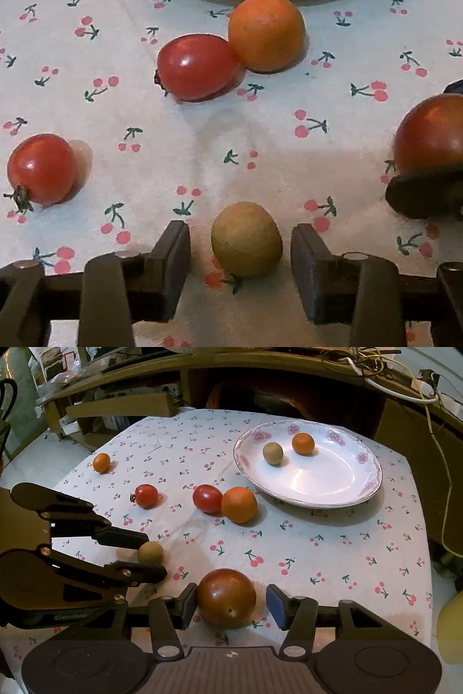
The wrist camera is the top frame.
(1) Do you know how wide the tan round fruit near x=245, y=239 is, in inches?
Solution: about 0.9 inches
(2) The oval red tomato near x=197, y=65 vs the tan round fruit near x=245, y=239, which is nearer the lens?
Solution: the tan round fruit
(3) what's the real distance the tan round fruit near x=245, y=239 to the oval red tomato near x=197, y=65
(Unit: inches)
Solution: about 3.2 inches
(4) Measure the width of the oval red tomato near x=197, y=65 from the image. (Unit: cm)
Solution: about 3.5 centimeters
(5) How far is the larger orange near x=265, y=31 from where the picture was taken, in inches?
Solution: about 7.7 inches
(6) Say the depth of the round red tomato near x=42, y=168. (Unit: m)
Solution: about 0.167 meters
